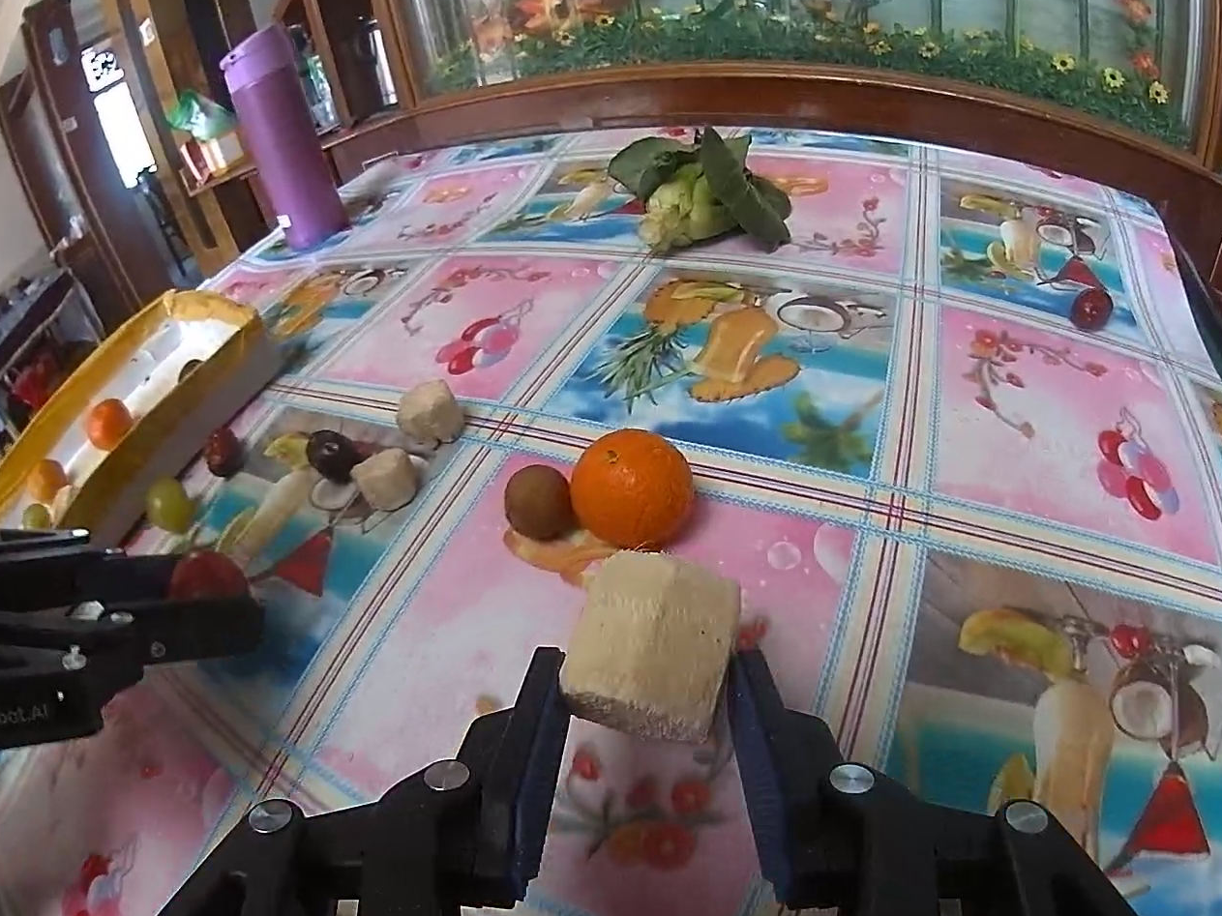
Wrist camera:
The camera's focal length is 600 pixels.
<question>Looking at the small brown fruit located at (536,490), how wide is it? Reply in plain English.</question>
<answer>2.0 cm, roughly.</answer>
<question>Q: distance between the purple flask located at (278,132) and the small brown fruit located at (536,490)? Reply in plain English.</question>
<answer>Looks like 46.3 cm.</answer>
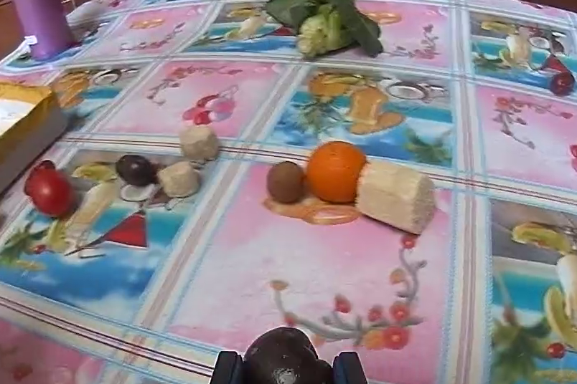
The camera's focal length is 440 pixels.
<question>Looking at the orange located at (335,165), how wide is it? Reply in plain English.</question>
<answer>2.9 cm, roughly.</answer>
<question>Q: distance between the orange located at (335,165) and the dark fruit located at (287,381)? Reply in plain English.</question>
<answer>Looks like 14.3 cm.</answer>
